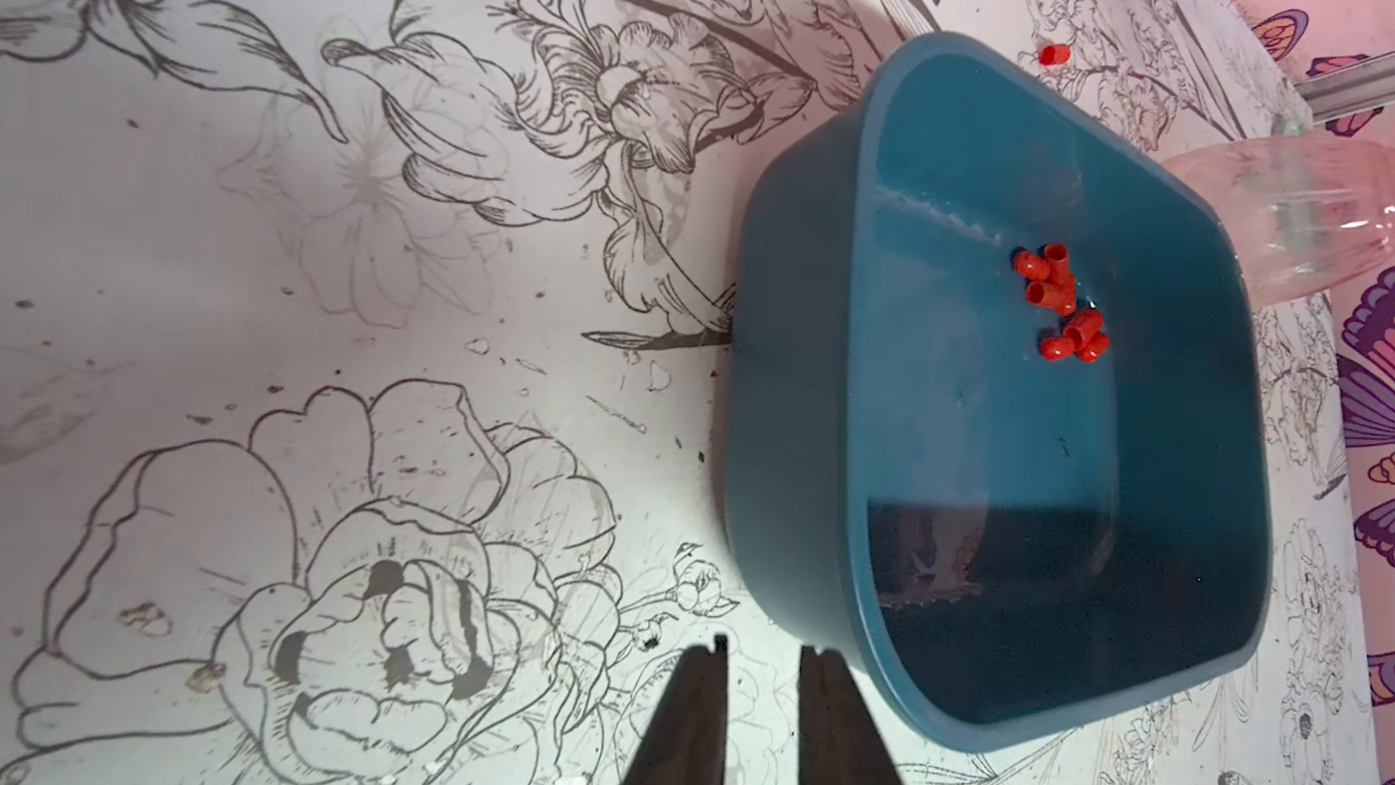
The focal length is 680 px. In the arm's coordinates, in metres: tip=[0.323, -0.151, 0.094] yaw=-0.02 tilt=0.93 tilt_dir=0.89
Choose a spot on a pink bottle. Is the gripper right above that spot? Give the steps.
Pink bottle: at (1326, 202)
Going straight down, the gripper lands at: (539, 596)
Offset right in the picture ≈ 0.333 m
Offset up in the picture ≈ 0.139 m
Picture right, in the arm's axes = (cos(yaw), sin(yaw)) = (cos(-0.02), sin(-0.02)) = (1.000, -0.020)
Picture up, in the arm's axes = (-sin(yaw), cos(yaw)) = (0.020, 1.000)
Move = offset right · picture right + offset up · picture up = 0.333 · (1.000, -0.020) + 0.139 · (0.020, 1.000) = (0.336, 0.132) m
New position = tip + move = (0.323, -0.151) + (0.336, 0.132) = (0.659, -0.019) m
Length of the move = √(0.336² + 0.132²) = 0.361 m
Lined up (within 0.02 m)? 0.361 ≥ 0.02, so no
